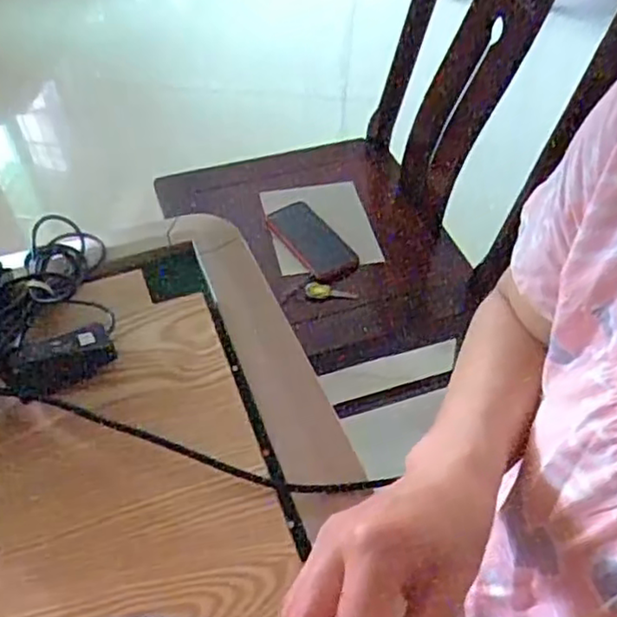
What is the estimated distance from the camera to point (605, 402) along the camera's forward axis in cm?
31.4

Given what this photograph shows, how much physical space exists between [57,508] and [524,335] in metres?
0.327

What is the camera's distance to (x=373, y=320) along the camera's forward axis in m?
0.976

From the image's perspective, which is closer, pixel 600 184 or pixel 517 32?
pixel 600 184

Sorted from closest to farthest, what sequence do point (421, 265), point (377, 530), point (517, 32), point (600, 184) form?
point (377, 530) → point (600, 184) → point (517, 32) → point (421, 265)

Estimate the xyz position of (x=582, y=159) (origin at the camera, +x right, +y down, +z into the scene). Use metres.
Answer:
(0.129, -0.070, 0.317)

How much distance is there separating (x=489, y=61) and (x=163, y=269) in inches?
24.33

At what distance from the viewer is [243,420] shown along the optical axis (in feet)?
1.591

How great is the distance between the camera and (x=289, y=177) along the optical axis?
1.195 m

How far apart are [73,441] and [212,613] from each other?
15.8 cm

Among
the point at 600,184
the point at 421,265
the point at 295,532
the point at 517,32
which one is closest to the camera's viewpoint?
the point at 600,184

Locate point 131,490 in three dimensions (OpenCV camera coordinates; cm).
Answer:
(-12.0, 12.3, 44.8)

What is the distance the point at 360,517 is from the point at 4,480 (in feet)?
0.931

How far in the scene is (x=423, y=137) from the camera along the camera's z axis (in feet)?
3.543

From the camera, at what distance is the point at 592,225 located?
312 mm

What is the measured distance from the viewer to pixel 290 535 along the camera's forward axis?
0.430 m

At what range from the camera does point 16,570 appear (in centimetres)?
41.5

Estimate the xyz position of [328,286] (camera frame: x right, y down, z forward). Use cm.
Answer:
(3.0, -3.3, 100.2)

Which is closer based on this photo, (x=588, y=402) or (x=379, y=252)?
(x=588, y=402)

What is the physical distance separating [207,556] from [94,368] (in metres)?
0.168

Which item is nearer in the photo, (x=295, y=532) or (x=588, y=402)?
(x=588, y=402)

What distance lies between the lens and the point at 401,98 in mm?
1174

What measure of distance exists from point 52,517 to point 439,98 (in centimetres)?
84.1
